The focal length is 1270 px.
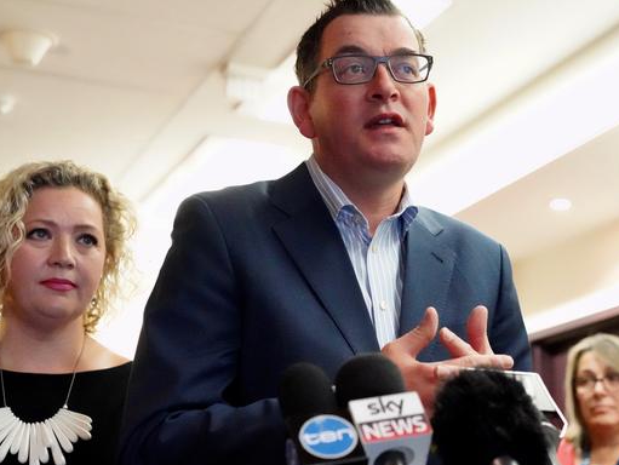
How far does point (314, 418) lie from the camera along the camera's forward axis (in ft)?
3.98

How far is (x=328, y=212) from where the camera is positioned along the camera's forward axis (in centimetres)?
213

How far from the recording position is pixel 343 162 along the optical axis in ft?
7.05

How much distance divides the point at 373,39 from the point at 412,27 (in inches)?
4.4

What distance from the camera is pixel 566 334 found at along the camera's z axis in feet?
27.4

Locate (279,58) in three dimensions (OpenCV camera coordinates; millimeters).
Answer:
(-167, -958, 6965)

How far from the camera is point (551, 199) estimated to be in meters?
7.71

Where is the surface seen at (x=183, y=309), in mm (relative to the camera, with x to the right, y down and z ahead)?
(-191, 116, 1920)

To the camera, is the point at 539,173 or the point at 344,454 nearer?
the point at 344,454

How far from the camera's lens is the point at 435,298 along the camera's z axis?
6.76 ft

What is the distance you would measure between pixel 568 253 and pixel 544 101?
181 centimetres

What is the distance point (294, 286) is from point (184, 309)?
0.19 metres

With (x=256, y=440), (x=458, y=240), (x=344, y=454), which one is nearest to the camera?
(x=344, y=454)

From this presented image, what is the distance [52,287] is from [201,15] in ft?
11.9

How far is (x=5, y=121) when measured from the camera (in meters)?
8.26

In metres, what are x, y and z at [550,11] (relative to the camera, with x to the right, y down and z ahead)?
(1.20, -1.10, 6.27)

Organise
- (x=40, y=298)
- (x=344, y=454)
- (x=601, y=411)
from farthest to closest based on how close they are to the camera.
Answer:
(x=601, y=411) → (x=40, y=298) → (x=344, y=454)

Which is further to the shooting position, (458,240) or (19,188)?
(19,188)

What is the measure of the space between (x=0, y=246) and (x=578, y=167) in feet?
15.1

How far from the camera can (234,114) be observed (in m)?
7.82

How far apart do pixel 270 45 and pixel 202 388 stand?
200 inches

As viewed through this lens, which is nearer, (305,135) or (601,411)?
(305,135)

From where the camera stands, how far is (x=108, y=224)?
129 inches
